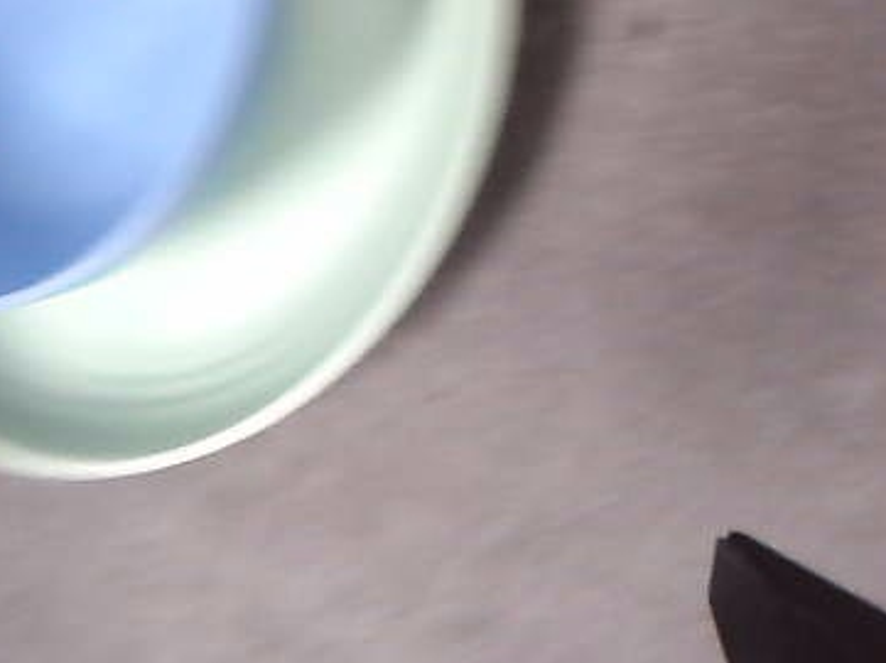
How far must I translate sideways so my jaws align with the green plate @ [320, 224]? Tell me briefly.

It's 0.003 m right.

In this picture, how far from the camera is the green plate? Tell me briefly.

Estimated at 0.264 m.

